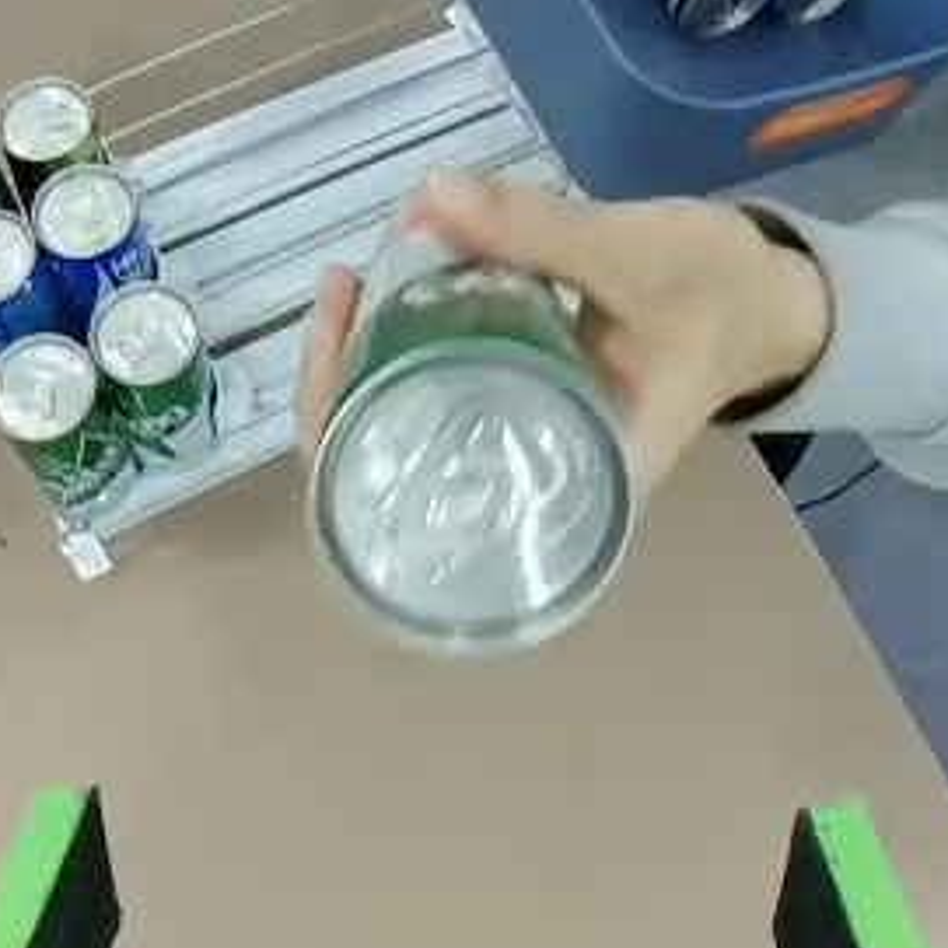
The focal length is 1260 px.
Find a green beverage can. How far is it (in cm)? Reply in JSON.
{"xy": [43, 390], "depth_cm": 55.6}
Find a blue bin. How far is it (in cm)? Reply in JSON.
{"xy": [648, 110], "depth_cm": 45.4}
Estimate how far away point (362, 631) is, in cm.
67.4
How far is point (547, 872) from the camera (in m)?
0.640
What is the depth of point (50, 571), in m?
0.673
